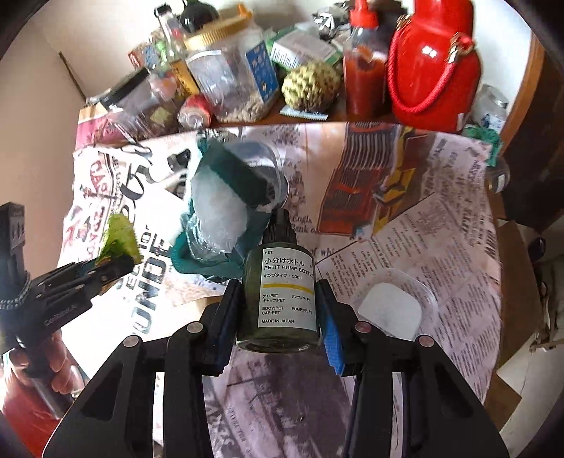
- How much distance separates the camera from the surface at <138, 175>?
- Approximately 32.0 cm.
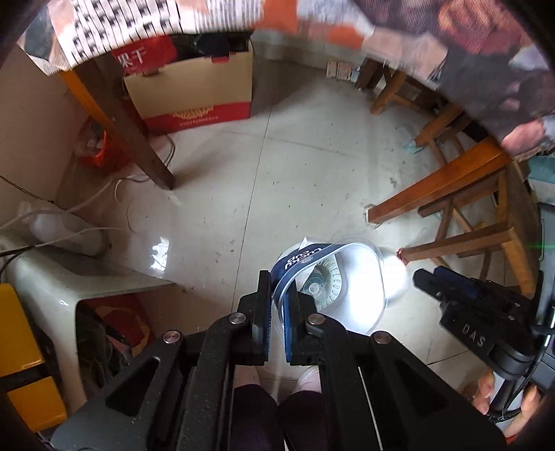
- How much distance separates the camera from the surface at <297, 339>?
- Approximately 7.2 cm.
